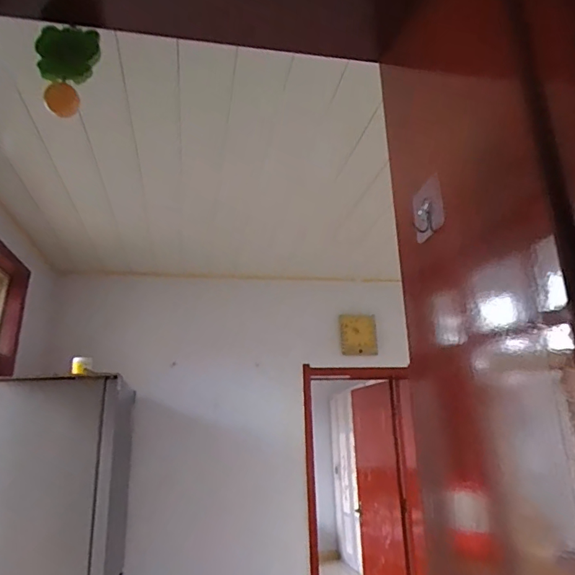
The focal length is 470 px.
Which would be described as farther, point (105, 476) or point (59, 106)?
point (105, 476)

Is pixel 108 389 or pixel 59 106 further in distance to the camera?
pixel 108 389

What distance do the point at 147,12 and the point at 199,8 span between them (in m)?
0.162

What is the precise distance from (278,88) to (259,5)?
82.6 centimetres

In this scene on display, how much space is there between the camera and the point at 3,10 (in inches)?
20.07

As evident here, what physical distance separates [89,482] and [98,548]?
0.891 feet

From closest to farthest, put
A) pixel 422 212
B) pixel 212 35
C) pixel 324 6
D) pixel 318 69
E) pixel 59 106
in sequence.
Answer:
pixel 422 212
pixel 59 106
pixel 212 35
pixel 324 6
pixel 318 69

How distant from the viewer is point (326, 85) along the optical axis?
179.9cm

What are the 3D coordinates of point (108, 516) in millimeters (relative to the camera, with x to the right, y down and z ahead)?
(-768, 984, 2014)

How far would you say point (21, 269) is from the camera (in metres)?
2.299

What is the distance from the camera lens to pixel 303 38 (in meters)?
1.011

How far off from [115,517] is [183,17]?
6.680ft

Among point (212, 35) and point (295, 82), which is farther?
point (295, 82)

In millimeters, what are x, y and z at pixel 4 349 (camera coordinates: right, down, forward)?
(-1397, 307, 2309)

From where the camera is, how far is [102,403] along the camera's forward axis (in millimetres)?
2080

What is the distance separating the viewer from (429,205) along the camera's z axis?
0.454m

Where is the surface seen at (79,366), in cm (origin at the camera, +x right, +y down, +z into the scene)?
(-93.1, 35.3, 209.1)

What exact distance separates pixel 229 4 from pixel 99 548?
6.737ft

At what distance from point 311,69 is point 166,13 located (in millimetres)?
1077

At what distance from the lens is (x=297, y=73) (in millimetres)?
1706

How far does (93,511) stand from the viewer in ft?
6.380

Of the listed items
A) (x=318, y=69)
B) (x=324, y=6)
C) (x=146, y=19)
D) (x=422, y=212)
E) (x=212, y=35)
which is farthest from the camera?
(x=318, y=69)

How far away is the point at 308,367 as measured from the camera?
2917 mm
